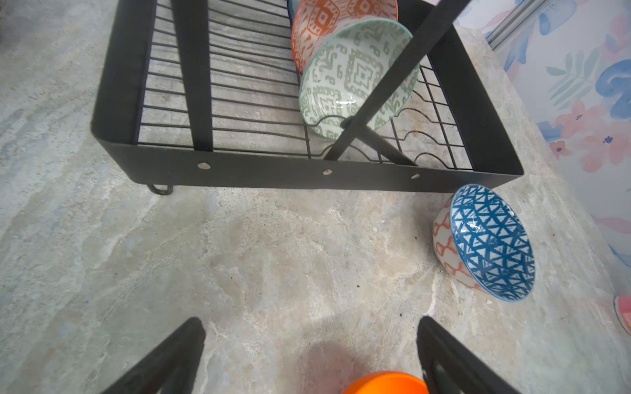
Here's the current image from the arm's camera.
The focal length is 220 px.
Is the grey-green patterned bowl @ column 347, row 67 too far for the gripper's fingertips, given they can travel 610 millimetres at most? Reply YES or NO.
NO
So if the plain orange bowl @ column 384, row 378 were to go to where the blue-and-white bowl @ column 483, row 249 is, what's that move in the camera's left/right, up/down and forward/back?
Right by 165 millimetres, up by 59 millimetres, forward by 123 millimetres
